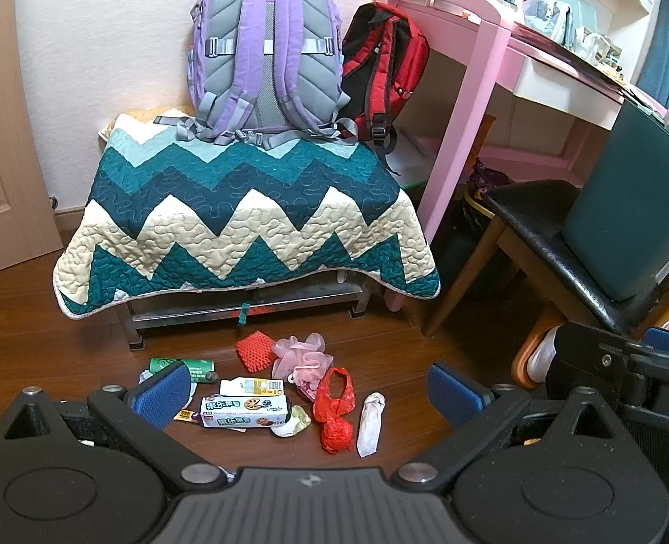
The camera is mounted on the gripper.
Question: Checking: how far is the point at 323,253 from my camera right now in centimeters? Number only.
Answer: 74

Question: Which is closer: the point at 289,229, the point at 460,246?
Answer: point at 289,229

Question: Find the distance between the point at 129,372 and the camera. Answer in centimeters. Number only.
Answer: 74

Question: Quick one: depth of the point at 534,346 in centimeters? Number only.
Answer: 66

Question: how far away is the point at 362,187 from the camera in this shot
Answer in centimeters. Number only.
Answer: 71

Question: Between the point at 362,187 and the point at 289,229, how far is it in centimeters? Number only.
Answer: 17

